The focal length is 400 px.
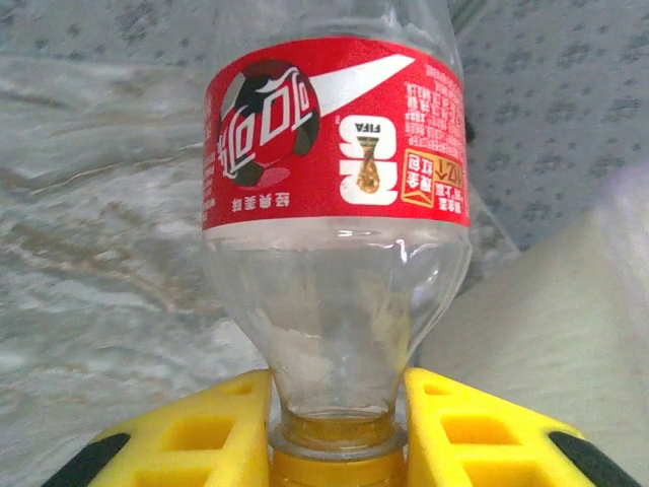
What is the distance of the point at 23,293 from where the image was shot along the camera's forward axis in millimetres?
261

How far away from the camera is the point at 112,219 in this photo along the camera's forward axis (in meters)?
0.320

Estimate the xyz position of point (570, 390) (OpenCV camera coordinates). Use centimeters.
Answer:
(16.4, 9.9, 26.8)

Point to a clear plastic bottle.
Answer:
(335,142)

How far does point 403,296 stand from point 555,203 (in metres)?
0.740

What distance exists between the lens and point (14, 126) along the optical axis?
317mm

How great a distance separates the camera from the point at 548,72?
2.155 feet

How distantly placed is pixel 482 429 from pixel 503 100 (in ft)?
2.500

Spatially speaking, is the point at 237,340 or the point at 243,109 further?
the point at 237,340

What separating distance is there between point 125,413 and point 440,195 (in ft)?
0.883

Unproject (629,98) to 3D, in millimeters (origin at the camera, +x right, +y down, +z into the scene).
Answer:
(452, -219, 594)

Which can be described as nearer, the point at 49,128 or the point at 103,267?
the point at 103,267

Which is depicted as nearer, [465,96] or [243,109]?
[243,109]

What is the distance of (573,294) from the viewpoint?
0.871 feet

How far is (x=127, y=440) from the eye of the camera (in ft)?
0.202

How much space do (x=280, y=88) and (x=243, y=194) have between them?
0.019 m

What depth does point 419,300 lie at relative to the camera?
7.1 centimetres

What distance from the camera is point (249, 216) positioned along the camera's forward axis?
0.068m
